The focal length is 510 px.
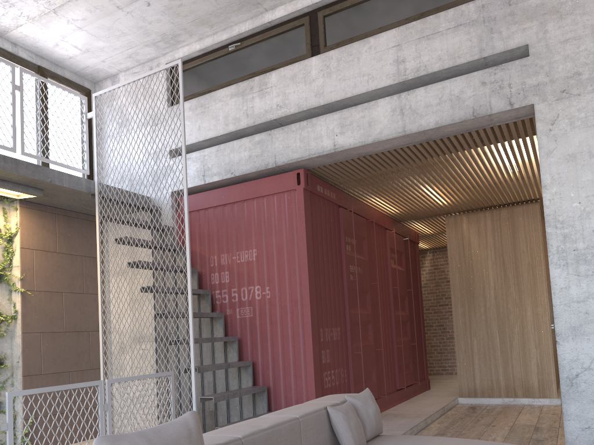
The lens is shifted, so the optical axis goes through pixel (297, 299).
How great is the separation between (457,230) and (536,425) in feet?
11.7

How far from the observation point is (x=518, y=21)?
4.66 meters

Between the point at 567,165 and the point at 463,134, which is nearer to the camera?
the point at 567,165

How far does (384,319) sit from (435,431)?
2146 millimetres

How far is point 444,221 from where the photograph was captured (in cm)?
948

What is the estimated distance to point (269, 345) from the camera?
5.97m

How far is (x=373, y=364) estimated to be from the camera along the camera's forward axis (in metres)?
7.25

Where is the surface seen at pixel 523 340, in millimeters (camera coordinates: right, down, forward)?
(3616, 670, 8120)

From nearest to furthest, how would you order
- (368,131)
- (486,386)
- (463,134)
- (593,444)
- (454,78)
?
(593,444)
(454,78)
(368,131)
(463,134)
(486,386)

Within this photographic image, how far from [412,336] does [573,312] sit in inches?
194

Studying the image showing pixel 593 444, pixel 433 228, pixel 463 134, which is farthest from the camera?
pixel 433 228

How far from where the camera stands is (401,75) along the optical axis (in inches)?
204

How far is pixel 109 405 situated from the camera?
4.42 m

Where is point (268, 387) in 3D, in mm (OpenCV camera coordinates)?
(-329, 1040, 5944)

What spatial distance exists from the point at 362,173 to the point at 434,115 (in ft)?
4.75

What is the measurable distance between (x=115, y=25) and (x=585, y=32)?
5.06 m

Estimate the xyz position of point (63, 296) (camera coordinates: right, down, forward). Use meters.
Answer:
(-2.96, -0.03, 6.44)

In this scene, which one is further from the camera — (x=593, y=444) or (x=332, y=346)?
(x=332, y=346)

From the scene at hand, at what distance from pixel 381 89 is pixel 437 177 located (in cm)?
185

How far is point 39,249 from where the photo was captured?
20.4ft

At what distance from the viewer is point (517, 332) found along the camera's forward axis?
817 cm

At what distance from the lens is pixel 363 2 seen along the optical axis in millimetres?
5519

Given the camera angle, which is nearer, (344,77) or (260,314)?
(344,77)
